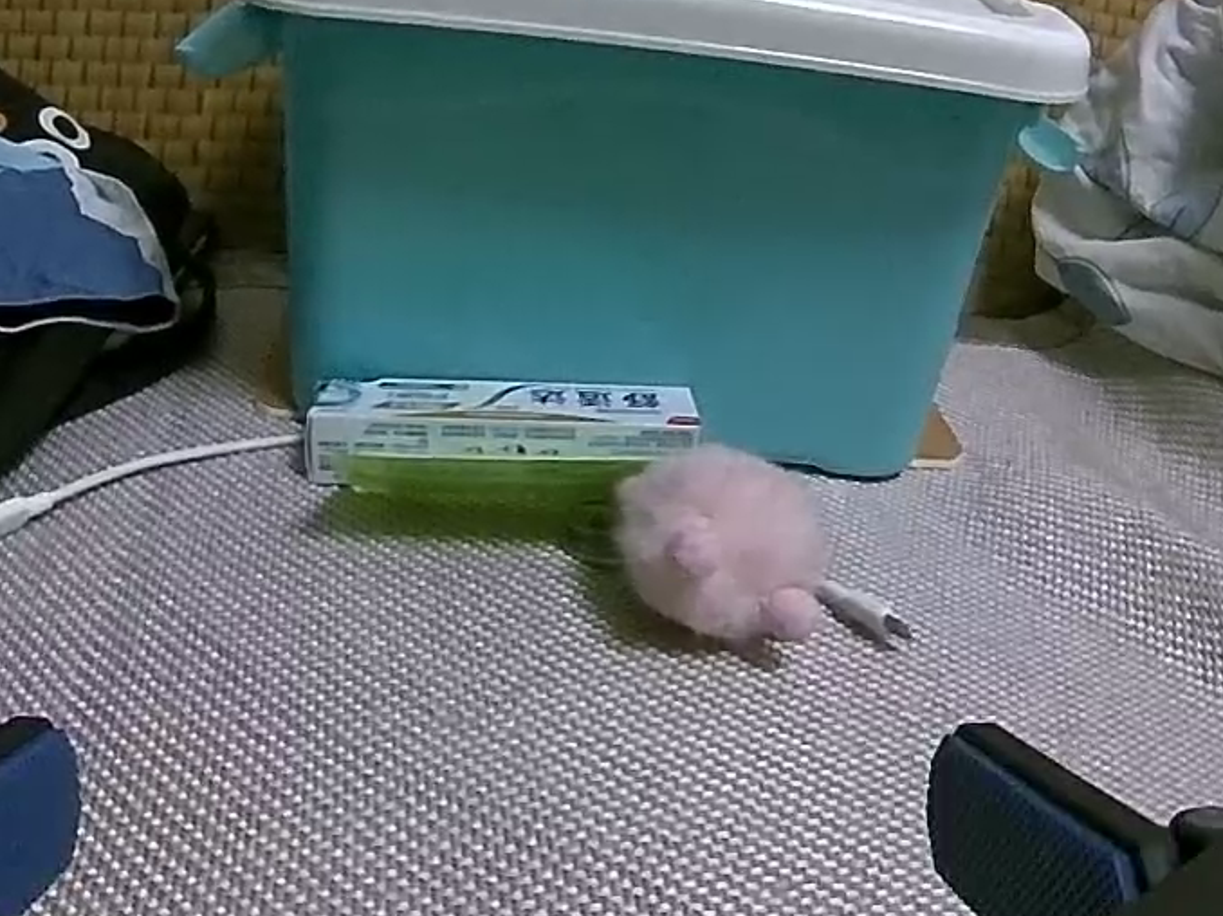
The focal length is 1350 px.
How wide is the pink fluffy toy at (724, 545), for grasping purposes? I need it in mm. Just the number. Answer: 52
